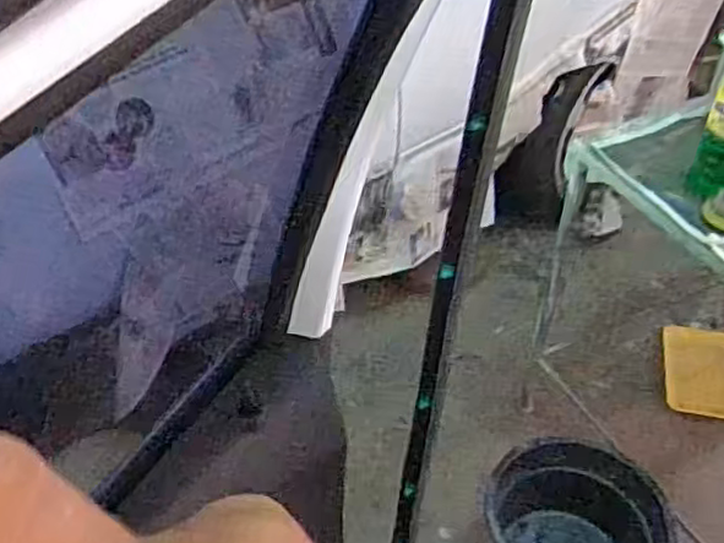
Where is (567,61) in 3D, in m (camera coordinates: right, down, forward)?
(0.536, -0.547, 2.012)

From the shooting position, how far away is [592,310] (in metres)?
2.276

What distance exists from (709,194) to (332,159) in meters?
0.942

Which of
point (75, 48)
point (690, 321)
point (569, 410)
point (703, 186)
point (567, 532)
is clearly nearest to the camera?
point (75, 48)

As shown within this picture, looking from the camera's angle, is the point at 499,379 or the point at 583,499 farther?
the point at 499,379

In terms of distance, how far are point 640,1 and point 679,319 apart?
880 millimetres

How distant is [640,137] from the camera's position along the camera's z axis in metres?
1.331

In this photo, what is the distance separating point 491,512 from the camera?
1.503 m

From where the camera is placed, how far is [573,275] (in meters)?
2.334

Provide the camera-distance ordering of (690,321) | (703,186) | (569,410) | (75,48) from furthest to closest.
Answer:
1. (690,321)
2. (569,410)
3. (703,186)
4. (75,48)

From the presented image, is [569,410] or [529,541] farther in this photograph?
[569,410]

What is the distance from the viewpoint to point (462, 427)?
191.3 centimetres

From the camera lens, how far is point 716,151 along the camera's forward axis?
1.189 metres

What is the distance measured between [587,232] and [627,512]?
3.760ft

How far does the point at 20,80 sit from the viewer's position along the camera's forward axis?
5.63 inches

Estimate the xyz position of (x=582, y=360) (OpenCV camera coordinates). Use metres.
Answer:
(0.666, 0.270, 2.329)

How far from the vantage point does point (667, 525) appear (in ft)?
4.594

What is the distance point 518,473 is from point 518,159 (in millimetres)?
1149

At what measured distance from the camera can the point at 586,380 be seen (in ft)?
7.458

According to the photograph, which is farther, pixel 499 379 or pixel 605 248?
pixel 605 248

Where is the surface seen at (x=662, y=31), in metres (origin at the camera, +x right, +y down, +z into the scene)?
(0.883, -0.707, 2.278)

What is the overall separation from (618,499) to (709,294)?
2.601 ft

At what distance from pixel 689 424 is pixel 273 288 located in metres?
1.731
